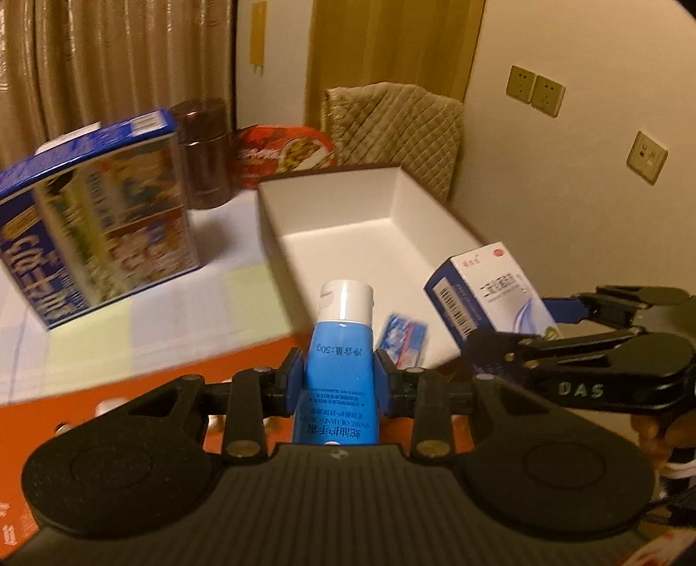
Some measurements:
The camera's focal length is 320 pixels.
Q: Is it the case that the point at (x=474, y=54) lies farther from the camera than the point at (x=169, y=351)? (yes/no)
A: Yes
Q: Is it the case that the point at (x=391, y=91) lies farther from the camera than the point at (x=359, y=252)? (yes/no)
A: Yes
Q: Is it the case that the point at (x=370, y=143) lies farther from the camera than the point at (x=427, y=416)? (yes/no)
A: Yes
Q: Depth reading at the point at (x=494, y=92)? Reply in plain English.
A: Relative to the camera, the point at (x=494, y=92) sits at a depth of 72.6 cm.
